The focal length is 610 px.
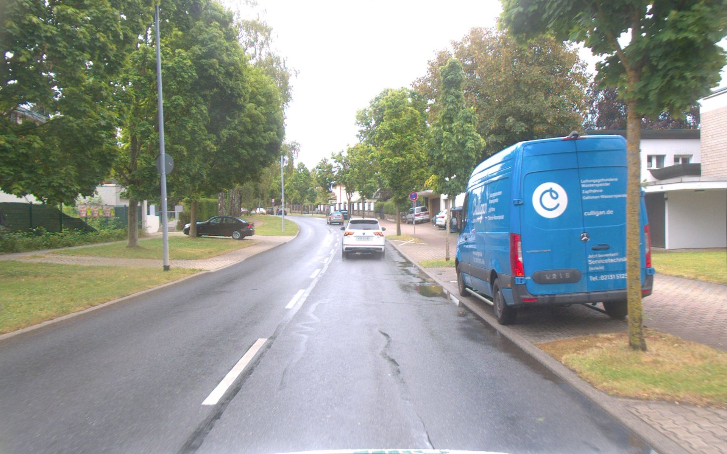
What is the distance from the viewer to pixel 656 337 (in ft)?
25.4

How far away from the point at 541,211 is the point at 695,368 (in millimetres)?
2905

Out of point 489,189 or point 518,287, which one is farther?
point 489,189

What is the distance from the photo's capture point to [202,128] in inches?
966

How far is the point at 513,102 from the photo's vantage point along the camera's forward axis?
104 ft

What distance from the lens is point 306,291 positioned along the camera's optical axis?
1380cm

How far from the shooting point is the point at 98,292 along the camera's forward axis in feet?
40.1

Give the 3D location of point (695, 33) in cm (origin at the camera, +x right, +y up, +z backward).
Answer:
(303, 169, -568)

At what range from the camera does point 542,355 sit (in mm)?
7178

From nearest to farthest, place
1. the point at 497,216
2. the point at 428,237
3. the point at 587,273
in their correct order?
1. the point at 587,273
2. the point at 497,216
3. the point at 428,237

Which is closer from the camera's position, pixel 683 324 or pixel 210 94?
pixel 683 324

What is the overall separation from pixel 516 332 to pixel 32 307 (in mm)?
7788

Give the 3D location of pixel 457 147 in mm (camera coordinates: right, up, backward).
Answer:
(3056, 2525, -21327)

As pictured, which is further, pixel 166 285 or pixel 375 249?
pixel 375 249

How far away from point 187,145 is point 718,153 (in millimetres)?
25590

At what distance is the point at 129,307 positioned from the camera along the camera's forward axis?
1130 centimetres

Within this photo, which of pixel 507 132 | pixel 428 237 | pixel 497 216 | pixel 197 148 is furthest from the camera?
pixel 428 237

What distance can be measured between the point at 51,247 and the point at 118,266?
28.3ft

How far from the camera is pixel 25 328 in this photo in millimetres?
8455

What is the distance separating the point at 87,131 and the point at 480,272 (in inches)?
390

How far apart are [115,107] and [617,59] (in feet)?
43.5

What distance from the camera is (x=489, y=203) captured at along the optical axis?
1012 centimetres

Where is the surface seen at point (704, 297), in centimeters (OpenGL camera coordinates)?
(593, -125, -1081)
